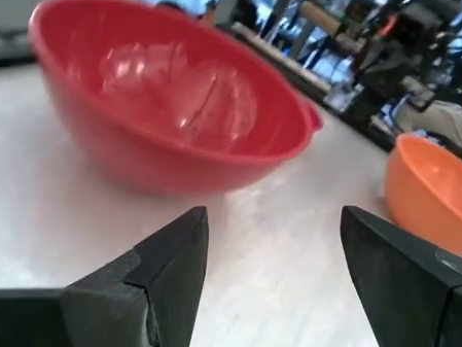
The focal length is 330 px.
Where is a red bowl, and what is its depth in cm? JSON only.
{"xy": [169, 99], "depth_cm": 38.5}
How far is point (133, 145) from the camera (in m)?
0.227
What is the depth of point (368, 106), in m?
0.690
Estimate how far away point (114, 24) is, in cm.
35.3
